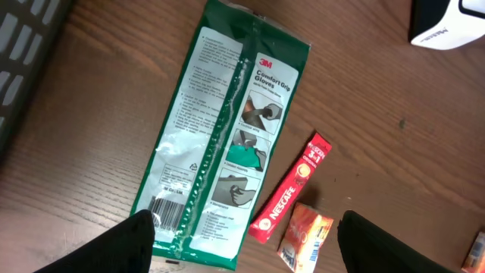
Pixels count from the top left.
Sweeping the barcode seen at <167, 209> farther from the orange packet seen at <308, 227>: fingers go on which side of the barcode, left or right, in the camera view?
Right.
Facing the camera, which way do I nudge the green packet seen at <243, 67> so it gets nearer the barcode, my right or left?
Right.
